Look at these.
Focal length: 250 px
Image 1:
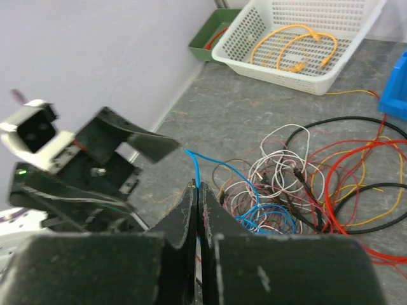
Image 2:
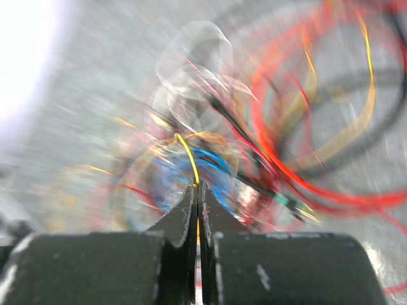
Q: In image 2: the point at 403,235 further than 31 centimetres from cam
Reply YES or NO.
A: NO
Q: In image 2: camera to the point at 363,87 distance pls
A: Approximately 27.6 centimetres
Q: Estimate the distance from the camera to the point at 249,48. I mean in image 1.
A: Approximately 76.1 centimetres
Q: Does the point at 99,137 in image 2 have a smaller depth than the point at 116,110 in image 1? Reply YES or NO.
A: YES
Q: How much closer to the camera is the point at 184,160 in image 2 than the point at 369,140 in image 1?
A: 12.0 centimetres
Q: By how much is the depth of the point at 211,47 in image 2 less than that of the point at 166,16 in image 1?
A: 37.7 centimetres
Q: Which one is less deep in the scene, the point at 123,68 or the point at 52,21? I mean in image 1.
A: The point at 52,21
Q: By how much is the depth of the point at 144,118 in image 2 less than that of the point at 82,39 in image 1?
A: 21.5 centimetres
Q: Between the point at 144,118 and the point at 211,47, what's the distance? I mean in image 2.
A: Approximately 16.0 centimetres
